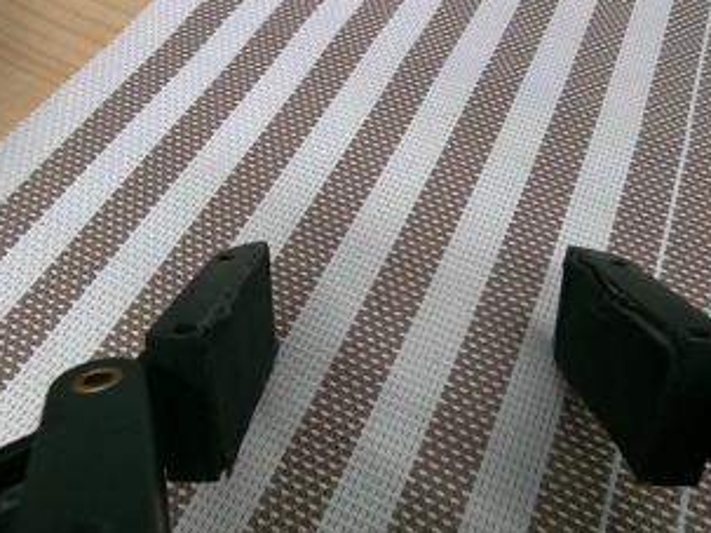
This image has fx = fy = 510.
Assess if the striped placemat near column 442, row 125 is at a larger distance from the camera than the spot at column 167, row 346.
Answer:
yes
Estimate the extra distance from the camera to the spot at column 141, row 217 compared with the spot at column 444, row 522. I need it in millimeters.
Answer:
roughly 34 millimetres
Which is farther from the spot the photo was taken from, the spot at column 238, row 381 or the spot at column 235, row 200?
Answer:
the spot at column 235, row 200
Which of the spot at column 531, row 142 and the spot at column 625, row 12 is at the front, depth-wise?
Answer:
the spot at column 531, row 142
How far apart are the spot at column 531, row 142 and the striped placemat near column 442, row 125 in real space, point to point? I need it in millimeters.
Answer:
roughly 24 millimetres
